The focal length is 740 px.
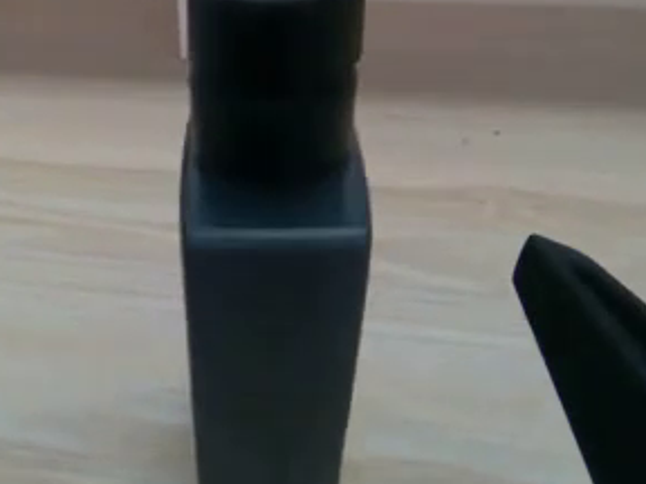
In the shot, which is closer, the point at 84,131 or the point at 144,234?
the point at 144,234

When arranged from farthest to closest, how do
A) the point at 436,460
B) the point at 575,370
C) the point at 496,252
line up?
the point at 496,252, the point at 436,460, the point at 575,370

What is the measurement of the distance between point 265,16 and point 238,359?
6.3 centimetres

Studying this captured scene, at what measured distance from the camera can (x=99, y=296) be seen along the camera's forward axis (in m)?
0.257

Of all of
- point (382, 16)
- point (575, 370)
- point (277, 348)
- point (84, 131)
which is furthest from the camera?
point (382, 16)

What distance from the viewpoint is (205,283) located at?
0.407ft

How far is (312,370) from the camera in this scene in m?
0.141

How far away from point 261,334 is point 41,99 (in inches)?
11.69

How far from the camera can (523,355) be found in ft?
0.804

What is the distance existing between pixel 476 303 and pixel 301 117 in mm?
161

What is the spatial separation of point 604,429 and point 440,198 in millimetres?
210

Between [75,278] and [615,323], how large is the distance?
8.07 inches

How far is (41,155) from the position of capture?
33.3 cm

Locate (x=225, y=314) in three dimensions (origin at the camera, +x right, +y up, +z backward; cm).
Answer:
(-1.8, -1.3, -12.9)

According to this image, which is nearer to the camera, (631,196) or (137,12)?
(631,196)

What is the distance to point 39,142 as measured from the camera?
1.124ft

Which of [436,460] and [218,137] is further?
[436,460]

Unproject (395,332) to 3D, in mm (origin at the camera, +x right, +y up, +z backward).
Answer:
(23, -31, -250)

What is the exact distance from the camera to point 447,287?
268 millimetres

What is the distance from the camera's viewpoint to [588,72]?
0.397 m

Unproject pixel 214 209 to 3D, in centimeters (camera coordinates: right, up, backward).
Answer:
(-1.9, 0.5, -12.3)

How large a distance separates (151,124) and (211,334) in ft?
0.803

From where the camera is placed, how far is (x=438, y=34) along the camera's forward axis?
1.428ft
